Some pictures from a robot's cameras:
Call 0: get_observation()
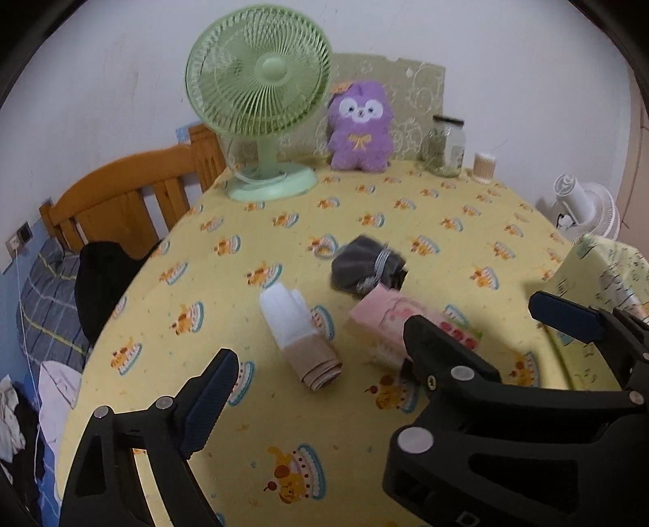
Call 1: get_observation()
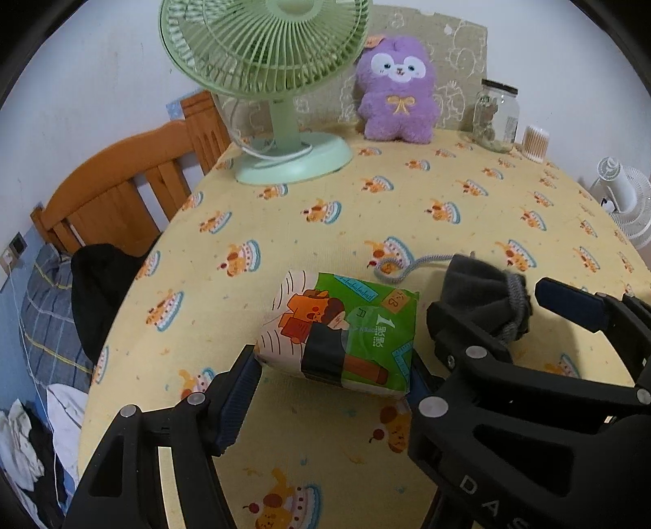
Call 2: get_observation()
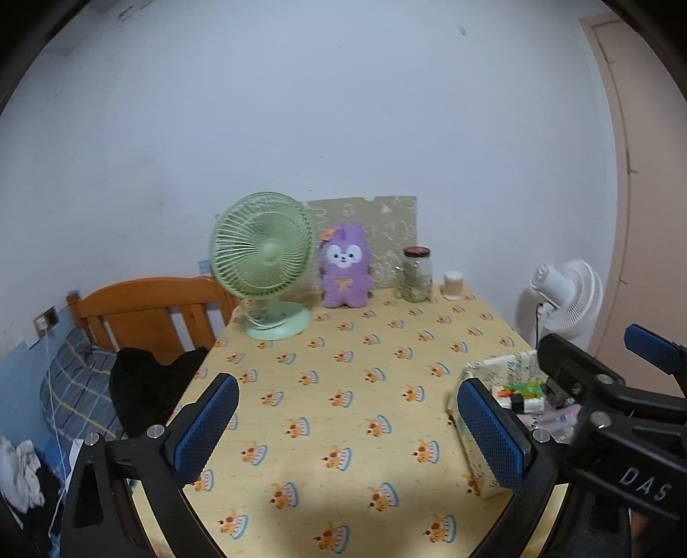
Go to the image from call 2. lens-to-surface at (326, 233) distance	712 millimetres
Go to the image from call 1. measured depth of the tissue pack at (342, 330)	110 millimetres
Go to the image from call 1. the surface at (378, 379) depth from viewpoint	96 millimetres
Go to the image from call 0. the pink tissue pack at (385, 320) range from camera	157 millimetres
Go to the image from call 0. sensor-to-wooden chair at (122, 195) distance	536 millimetres
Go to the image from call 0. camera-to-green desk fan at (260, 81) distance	227 millimetres
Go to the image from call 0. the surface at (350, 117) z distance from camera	423 millimetres
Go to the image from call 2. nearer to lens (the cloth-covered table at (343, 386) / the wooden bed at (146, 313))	The cloth-covered table
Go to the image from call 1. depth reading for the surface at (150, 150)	394 millimetres
